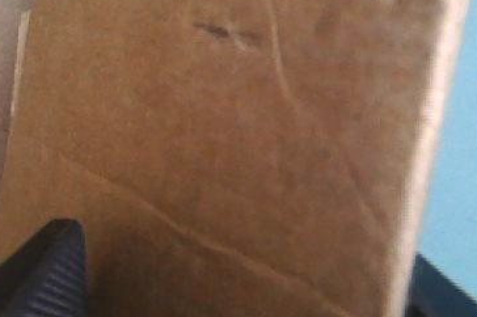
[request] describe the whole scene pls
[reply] A piece of brown cardboard fills most of the view, with creases running across it and a small dark mark near the top. A light blue area shows along the right side. Dark gripper parts are at the bottom corners, with a ribbed one on the left.
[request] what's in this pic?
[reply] A close-up of a creased brown cardboard piece with a small dark mark near the top and a dark ribbed gripper finger at the lower left.
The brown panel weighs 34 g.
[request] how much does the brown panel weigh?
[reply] 34 g
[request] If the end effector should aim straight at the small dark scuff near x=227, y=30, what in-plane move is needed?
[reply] right: 0.001 m, up: 0.047 m
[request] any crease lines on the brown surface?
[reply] Yes, there are creases.
